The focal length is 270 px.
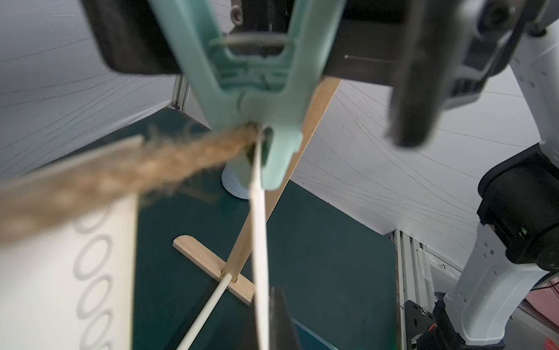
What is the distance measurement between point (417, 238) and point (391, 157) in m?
0.241

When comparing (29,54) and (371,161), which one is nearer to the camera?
(29,54)

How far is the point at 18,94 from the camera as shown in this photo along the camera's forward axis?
1.254 ft

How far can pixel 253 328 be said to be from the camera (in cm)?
7.7

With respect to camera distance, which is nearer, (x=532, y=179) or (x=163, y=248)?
(x=532, y=179)

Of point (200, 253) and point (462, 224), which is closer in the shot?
point (200, 253)

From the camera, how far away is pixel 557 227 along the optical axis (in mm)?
280

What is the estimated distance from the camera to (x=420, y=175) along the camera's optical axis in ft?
2.235

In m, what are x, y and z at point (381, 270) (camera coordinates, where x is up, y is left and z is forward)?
(-0.201, -0.230, 0.642)

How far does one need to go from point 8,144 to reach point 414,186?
2.730 feet

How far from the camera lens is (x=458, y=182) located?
66.0 centimetres

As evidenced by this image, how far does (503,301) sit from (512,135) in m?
0.366

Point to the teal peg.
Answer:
(272,106)

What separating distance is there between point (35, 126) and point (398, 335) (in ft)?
2.435

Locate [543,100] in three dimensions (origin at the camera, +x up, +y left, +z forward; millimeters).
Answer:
(61, -227, 238)

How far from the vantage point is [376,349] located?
50.2cm

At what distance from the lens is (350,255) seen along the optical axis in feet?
2.090

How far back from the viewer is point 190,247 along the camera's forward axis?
478 millimetres
